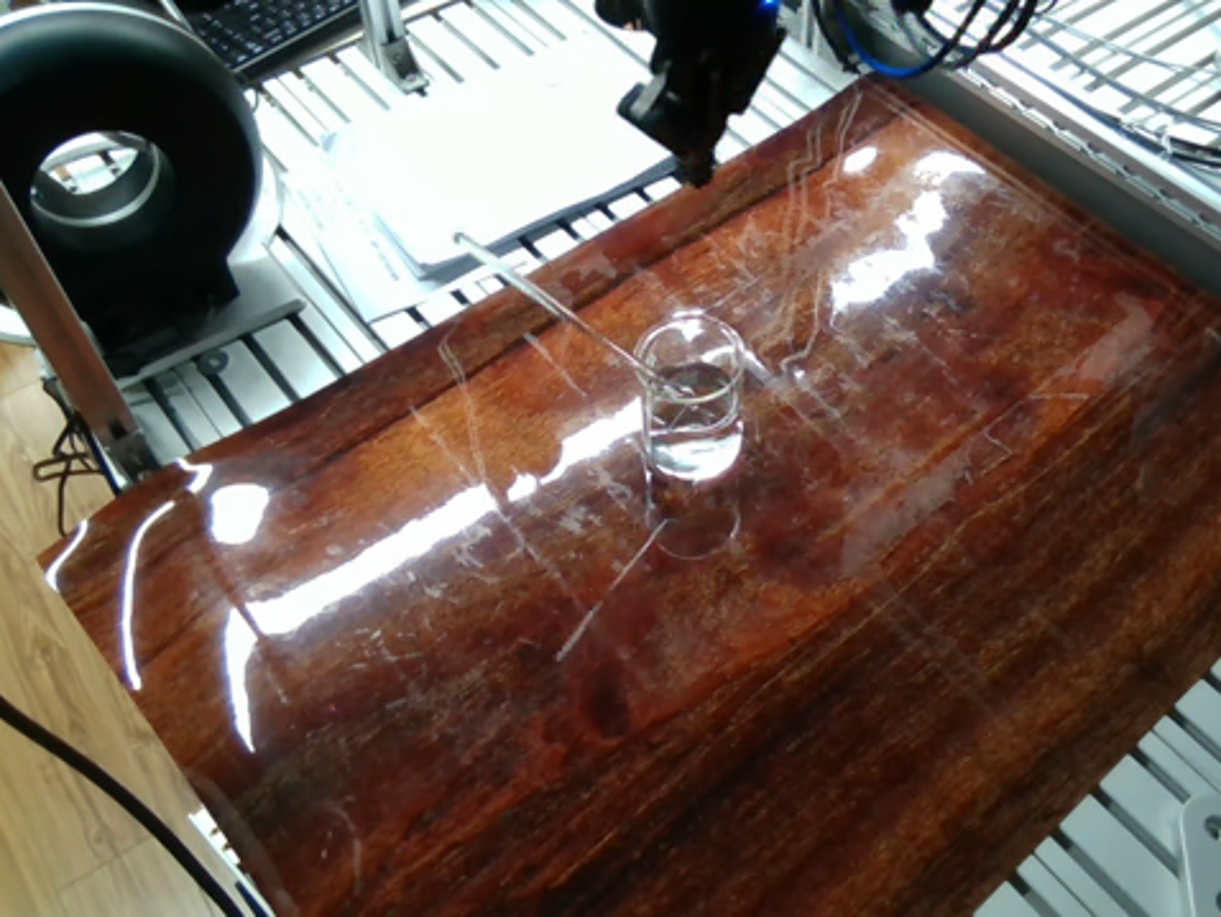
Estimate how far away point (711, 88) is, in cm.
68.2
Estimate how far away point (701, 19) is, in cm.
62.6
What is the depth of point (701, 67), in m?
0.672
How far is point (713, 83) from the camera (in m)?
0.680
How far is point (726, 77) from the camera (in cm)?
69.7
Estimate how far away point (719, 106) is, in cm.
71.4
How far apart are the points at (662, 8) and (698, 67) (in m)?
0.046
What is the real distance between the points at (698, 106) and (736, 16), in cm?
7.5
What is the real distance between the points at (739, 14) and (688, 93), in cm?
6.8
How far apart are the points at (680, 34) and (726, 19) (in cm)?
2.8
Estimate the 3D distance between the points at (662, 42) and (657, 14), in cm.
1.5
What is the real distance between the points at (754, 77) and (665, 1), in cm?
11.3
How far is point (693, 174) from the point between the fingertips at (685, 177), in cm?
1.9
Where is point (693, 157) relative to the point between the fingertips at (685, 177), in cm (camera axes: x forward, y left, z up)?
-3.0, -0.6, 0.6
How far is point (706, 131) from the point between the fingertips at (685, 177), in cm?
4.5
